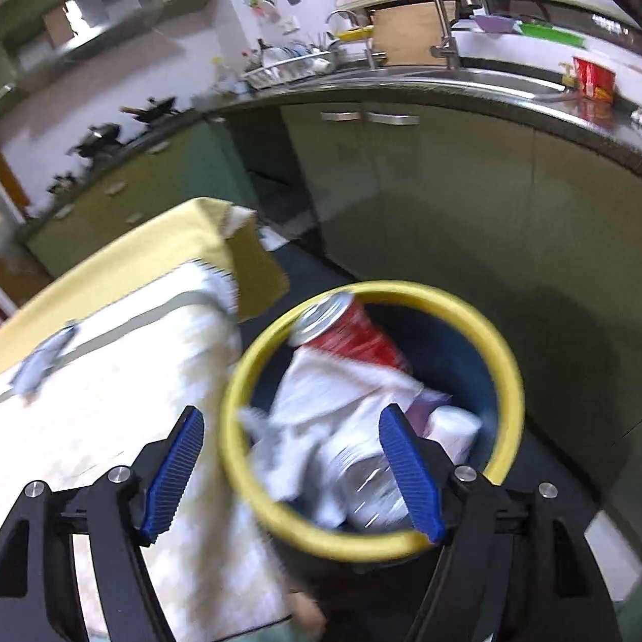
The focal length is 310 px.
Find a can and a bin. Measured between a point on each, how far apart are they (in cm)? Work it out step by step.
Can: at (349, 330), depth ≈ 23.7 cm
Bin: at (506, 376), depth ≈ 18.7 cm
Gap across the image ≈ 11.8 cm
Depth gap = 23.7 - 18.7 = 5.0 cm
Straight-line distance = sqrt(gap across the image^2 + depth gap^2) = sqrt(11.8^2 + 5.0^2) = 12.8 cm
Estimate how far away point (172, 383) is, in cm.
22.4
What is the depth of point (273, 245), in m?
1.614
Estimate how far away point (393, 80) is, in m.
0.475
